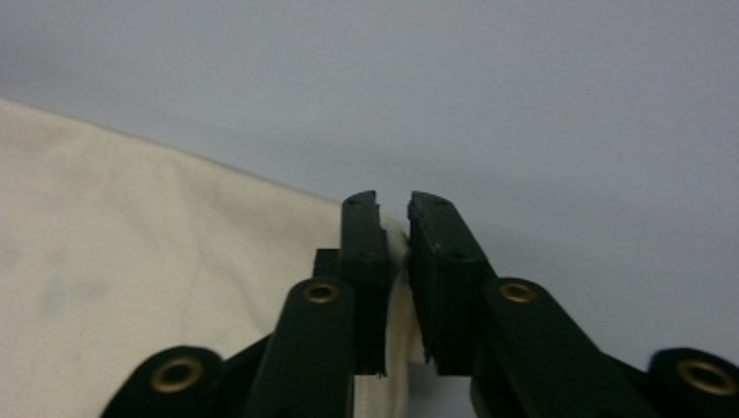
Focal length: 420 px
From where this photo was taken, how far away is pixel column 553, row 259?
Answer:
142mm
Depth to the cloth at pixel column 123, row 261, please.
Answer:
153mm
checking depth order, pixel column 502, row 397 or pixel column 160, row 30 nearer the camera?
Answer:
pixel column 502, row 397
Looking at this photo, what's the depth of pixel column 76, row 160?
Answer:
177mm
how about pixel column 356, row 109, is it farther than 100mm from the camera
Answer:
yes
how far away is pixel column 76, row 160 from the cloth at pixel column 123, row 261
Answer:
59mm
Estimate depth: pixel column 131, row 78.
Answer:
201mm
